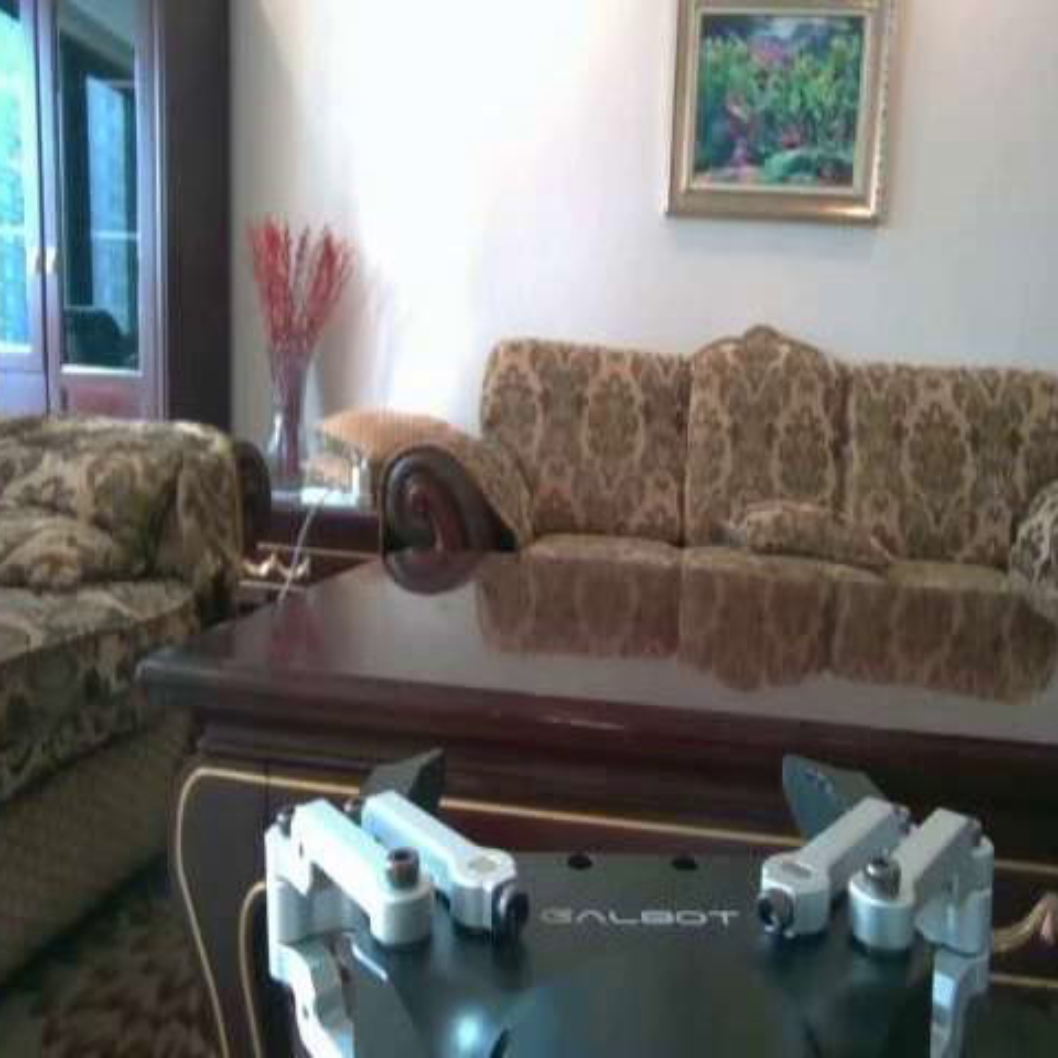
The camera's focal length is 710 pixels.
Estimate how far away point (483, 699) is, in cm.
74.4
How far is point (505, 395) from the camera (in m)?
2.558
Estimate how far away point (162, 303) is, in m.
2.572
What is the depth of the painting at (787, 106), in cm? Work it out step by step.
Actual size ≈ 77.7 cm
Opposite edges: (675, 101), (884, 112)
Size in pixels = √((884 - 675)² + (112 - 101)²) = 209 px
Distance = focal length × actual size / size in pixels = 710 × 77.7 / 209 = 264.0 cm
